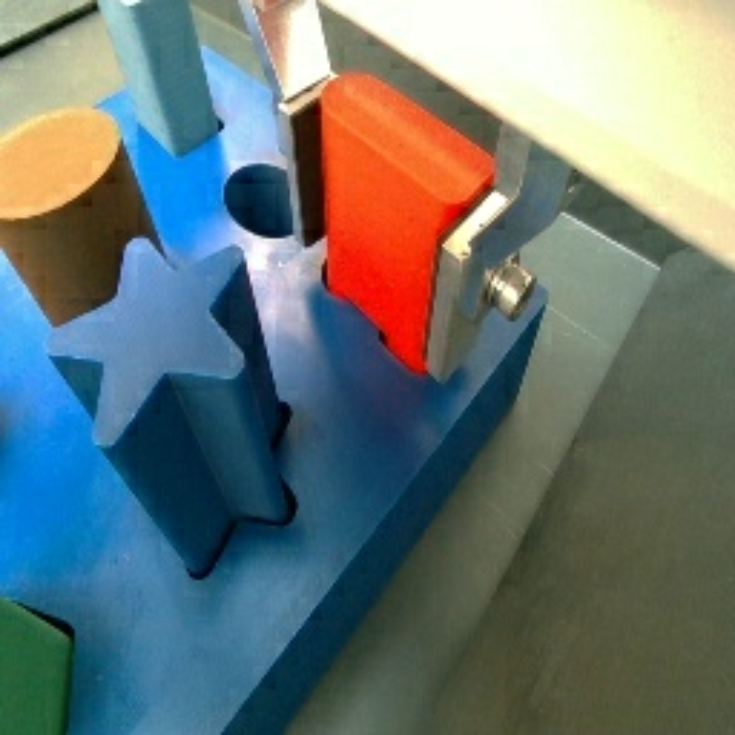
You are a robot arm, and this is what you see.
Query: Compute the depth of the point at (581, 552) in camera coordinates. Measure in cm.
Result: Somewhere near 14.4 centimetres.
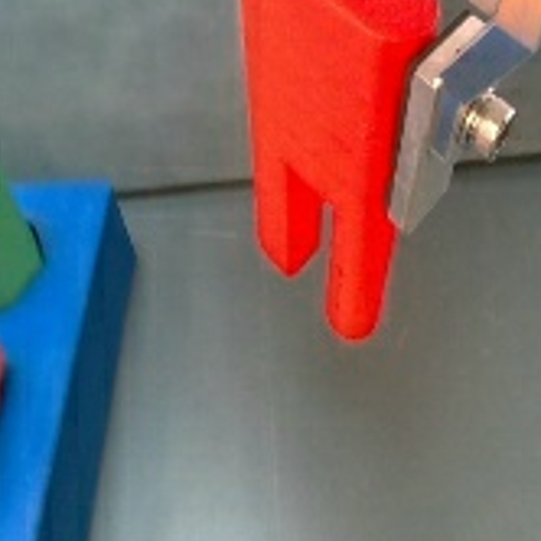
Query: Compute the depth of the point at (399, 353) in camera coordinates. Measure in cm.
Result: Somewhere near 27.6 centimetres.
